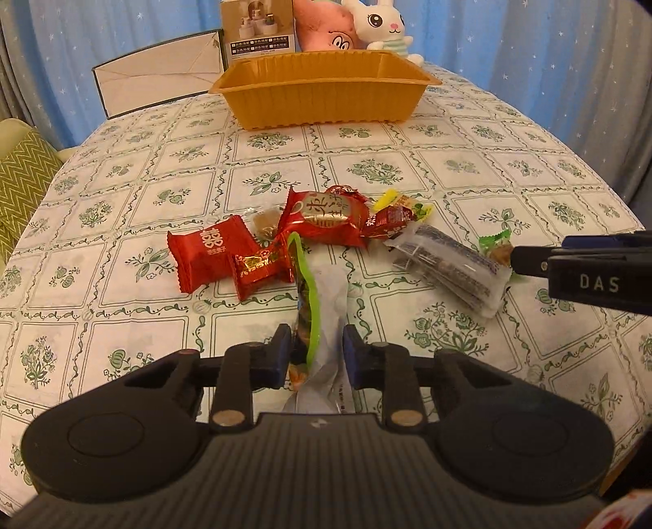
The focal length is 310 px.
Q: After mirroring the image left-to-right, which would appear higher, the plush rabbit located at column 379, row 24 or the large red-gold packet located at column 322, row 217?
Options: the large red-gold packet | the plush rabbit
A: the plush rabbit
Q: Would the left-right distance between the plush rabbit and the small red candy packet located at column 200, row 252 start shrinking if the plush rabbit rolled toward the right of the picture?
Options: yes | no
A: no
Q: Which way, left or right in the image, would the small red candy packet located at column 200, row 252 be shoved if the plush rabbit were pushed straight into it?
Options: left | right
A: left
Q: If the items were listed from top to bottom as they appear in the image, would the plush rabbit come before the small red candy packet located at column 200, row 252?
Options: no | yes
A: yes
